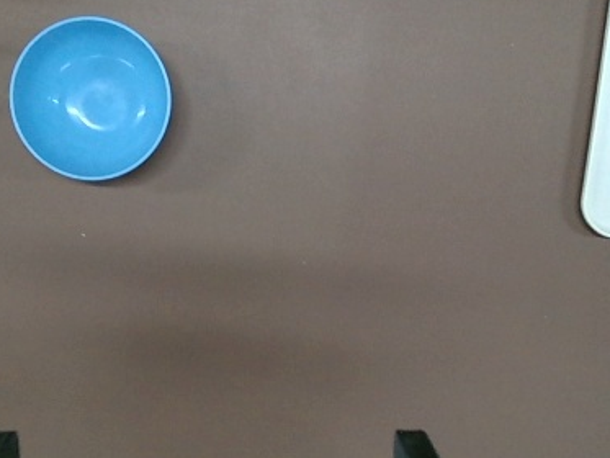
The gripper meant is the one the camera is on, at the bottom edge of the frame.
**What left-right shift would put the TCP in line with the blue bowl @ <89, 82>?
A. left: 13.2 cm
B. right: 13.2 cm**
A

**Tell me whether the jaws would still fall short of the blue bowl @ <89, 82> once pushed 90 cm along their axis.
A. No
B. Yes**
A

**tell me up or down in the wrist image to point at the blue bowl @ <89, 82>
A. down
B. up**
B

